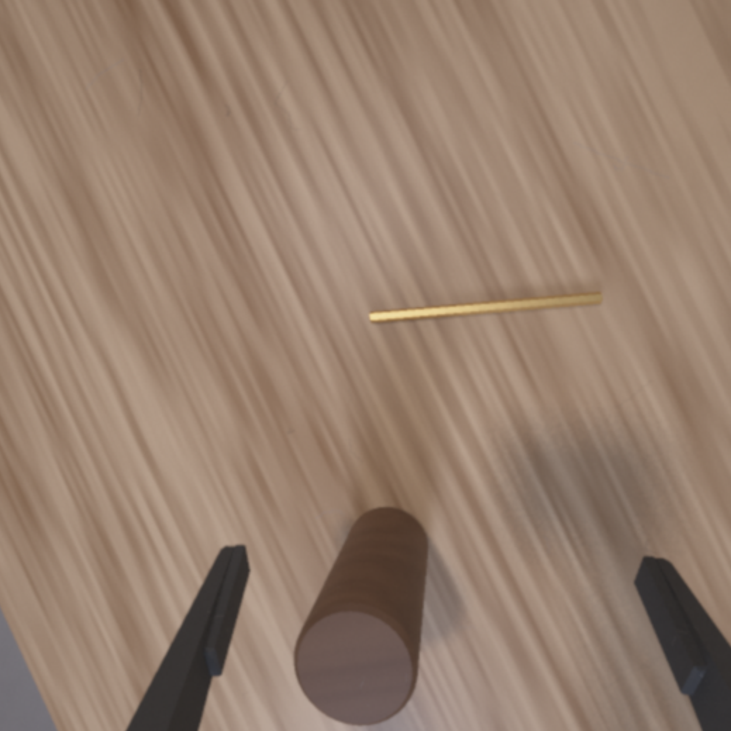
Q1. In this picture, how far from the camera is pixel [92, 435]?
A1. 193 mm

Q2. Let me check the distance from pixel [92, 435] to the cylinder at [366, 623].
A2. 129 mm

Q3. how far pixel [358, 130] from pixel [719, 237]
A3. 114 mm

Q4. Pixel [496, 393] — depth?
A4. 171 mm

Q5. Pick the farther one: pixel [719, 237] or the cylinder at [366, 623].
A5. Pixel [719, 237]

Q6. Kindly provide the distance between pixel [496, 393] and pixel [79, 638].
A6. 173 mm

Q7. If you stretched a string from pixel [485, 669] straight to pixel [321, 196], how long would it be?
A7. 163 mm

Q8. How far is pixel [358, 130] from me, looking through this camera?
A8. 173 mm

